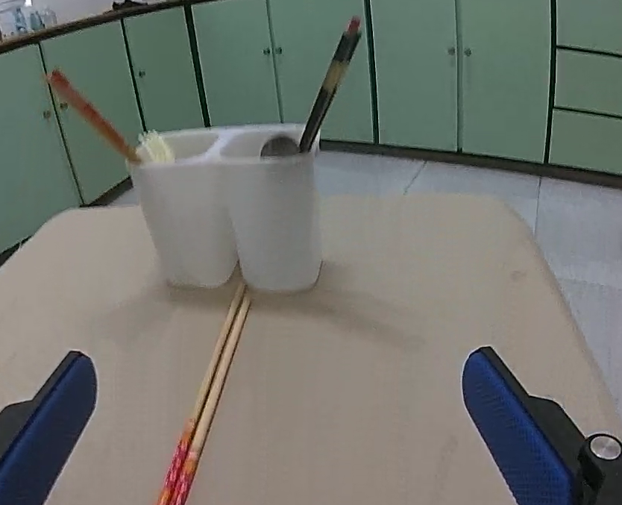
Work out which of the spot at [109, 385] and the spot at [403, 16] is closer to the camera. The spot at [109, 385].
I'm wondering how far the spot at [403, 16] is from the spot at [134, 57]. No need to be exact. 117 cm.
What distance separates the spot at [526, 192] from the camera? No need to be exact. 158 cm.
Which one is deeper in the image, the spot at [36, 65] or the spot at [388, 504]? The spot at [36, 65].
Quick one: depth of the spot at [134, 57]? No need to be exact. 180 cm.
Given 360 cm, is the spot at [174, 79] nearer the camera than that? Yes.
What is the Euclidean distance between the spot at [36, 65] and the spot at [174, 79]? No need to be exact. 81 cm.
